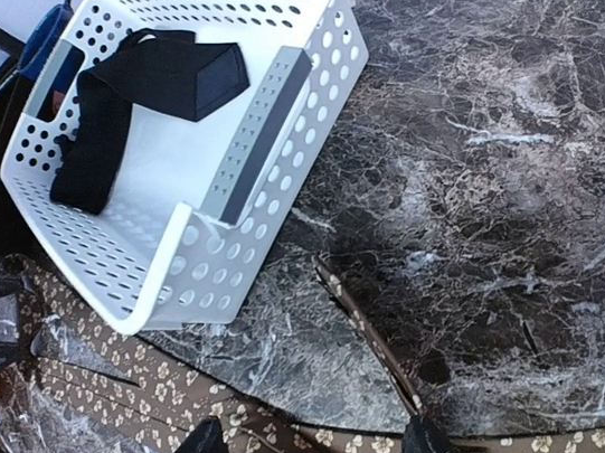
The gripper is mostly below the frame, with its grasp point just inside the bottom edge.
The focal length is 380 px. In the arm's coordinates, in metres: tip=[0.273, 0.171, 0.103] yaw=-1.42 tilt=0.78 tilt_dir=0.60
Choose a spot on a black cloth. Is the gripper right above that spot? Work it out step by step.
Black cloth: at (173, 75)
Going straight down, the gripper lands at: (391, 386)
Offset right in the image: about -0.168 m
Offset up in the image: about 0.236 m
Image right, in the arm's axes = (cos(yaw), sin(yaw)) = (cos(-1.42), sin(-1.42)) = (0.150, -0.989)
Image up, in the arm's axes = (-sin(yaw), cos(yaw)) = (0.989, 0.150)
Move = offset right * image right + offset up * image up = -0.168 * (0.150, -0.989) + 0.236 * (0.989, 0.150) = (0.208, 0.202) m
New position = tip + move = (0.273, 0.171) + (0.208, 0.202) = (0.481, 0.373) m
Length of the move = sqrt(0.208^2 + 0.202^2) = 0.290 m
Lined up (within 0.02 m)? 0.290 >= 0.02, so no
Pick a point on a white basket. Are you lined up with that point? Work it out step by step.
White basket: at (171, 256)
Going straight down, the gripper lands at: (391, 386)
Offset right in the image: about -0.069 m
Offset up in the image: about 0.058 m
Image right, in the arm's axes = (cos(yaw), sin(yaw)) = (cos(-1.42), sin(-1.42)) = (0.150, -0.989)
Image up, in the arm's axes = (-sin(yaw), cos(yaw)) = (0.989, 0.150)
Move = offset right * image right + offset up * image up = -0.069 * (0.150, -0.989) + 0.058 * (0.989, 0.150) = (0.047, 0.077) m
New position = tip + move = (0.273, 0.171) + (0.047, 0.077) = (0.320, 0.248) m
Length of the move = sqrt(0.047^2 + 0.077^2) = 0.090 m
Lined up (within 0.02 m)? 0.090 >= 0.02, so no
